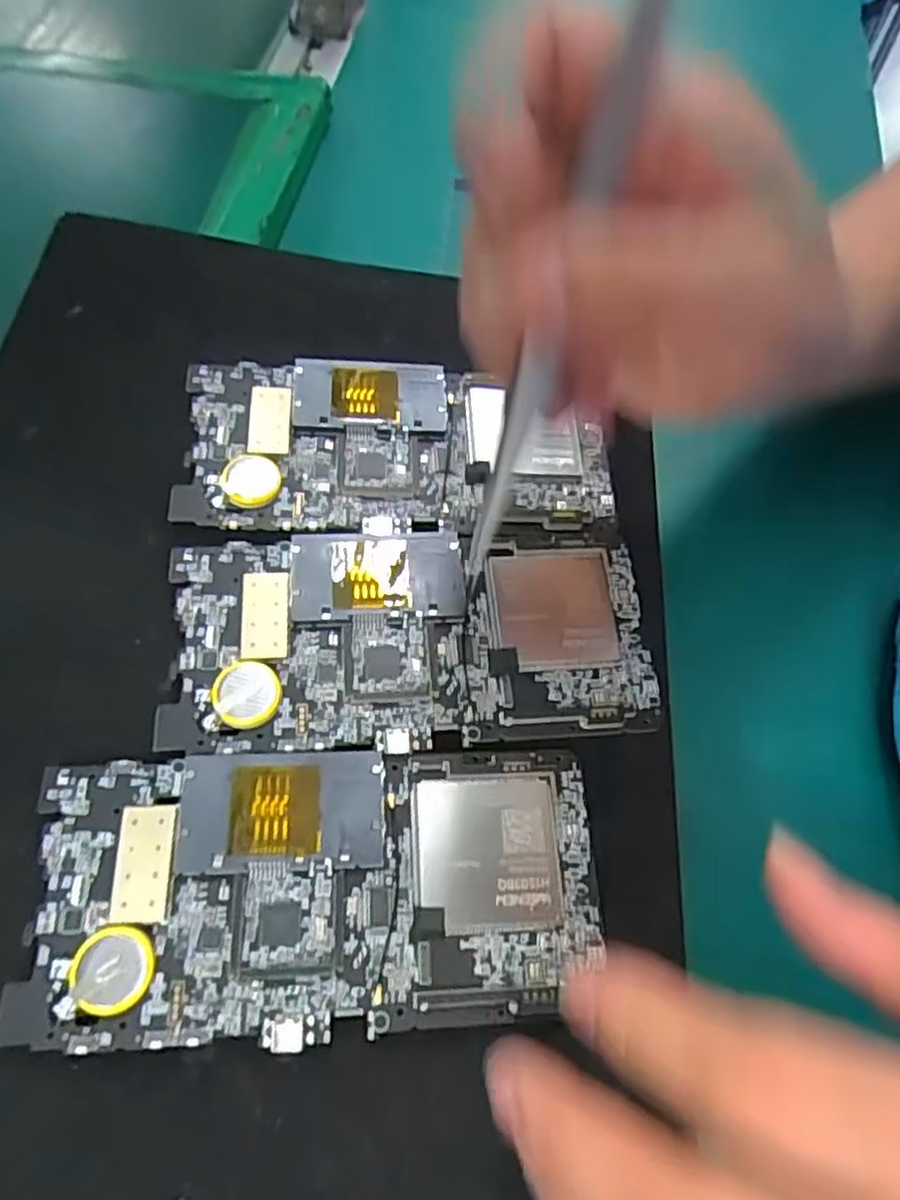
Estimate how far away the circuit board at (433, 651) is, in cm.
23.9
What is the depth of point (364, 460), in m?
0.265
